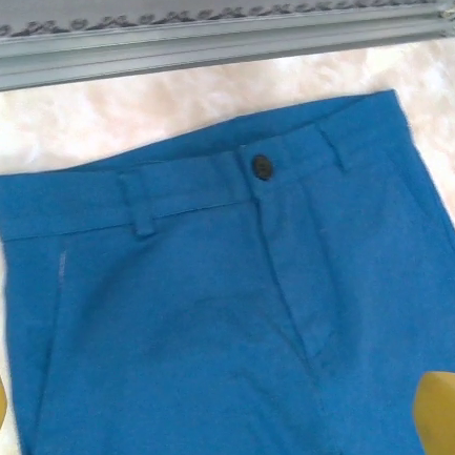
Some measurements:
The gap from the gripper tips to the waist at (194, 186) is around 22 centimetres.
